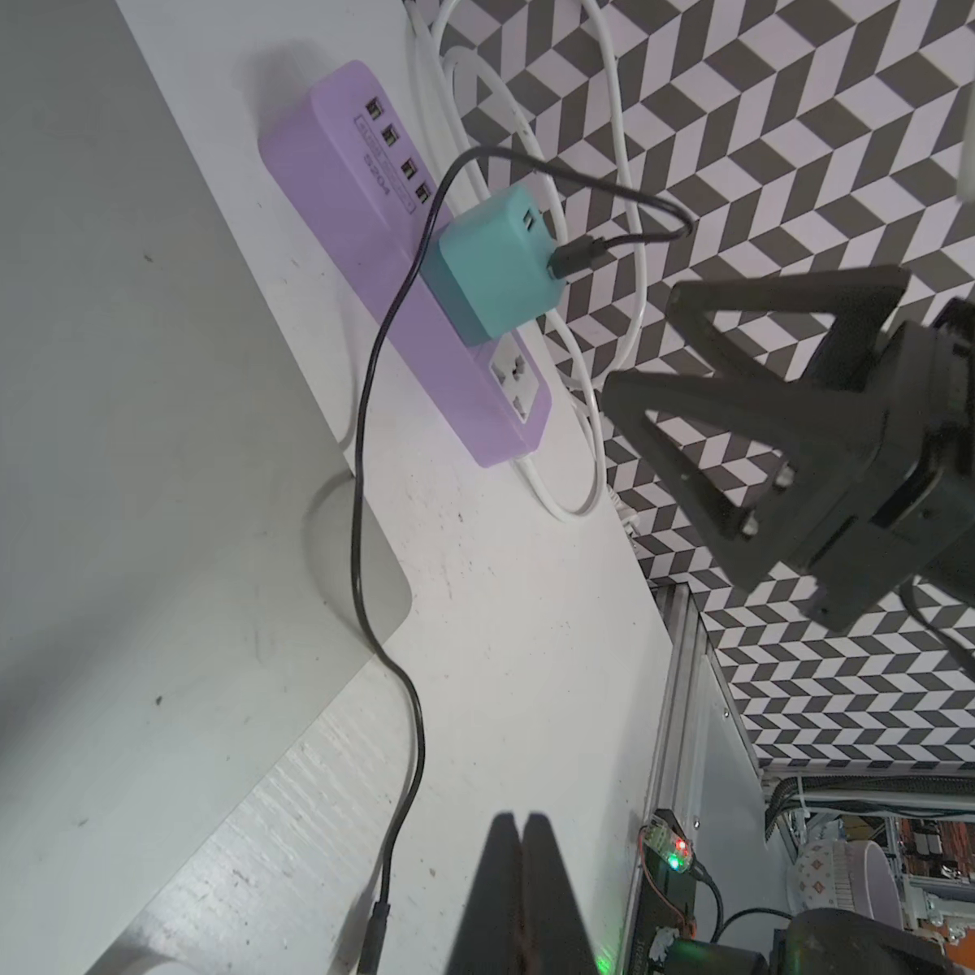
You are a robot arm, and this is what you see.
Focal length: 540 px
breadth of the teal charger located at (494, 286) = 2.1 in
